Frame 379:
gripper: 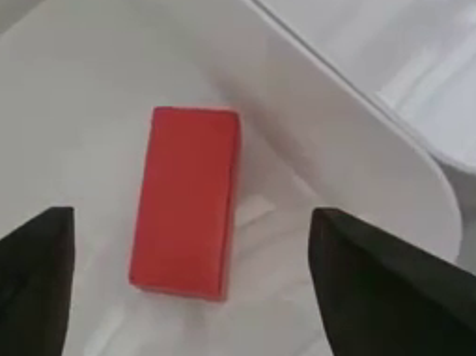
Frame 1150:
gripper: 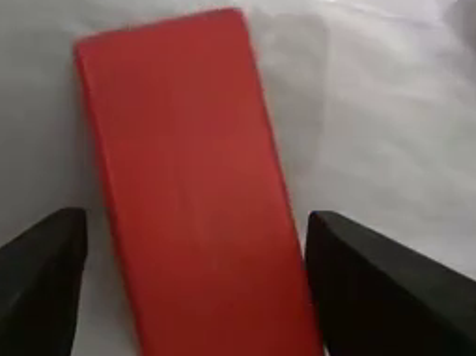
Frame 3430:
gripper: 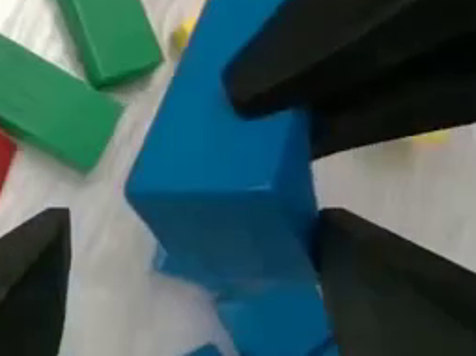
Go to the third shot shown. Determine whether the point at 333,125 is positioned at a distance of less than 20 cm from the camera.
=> yep
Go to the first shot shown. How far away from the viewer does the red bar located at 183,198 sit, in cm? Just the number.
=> 19.7
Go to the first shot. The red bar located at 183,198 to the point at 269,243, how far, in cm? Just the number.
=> 4.3
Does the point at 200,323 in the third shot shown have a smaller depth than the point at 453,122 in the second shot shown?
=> nope
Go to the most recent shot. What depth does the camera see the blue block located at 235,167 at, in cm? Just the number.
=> 9.7
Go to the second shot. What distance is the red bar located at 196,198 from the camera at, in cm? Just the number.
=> 9.5
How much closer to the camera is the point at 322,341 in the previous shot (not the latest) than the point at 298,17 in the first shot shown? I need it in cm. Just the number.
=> 14.8
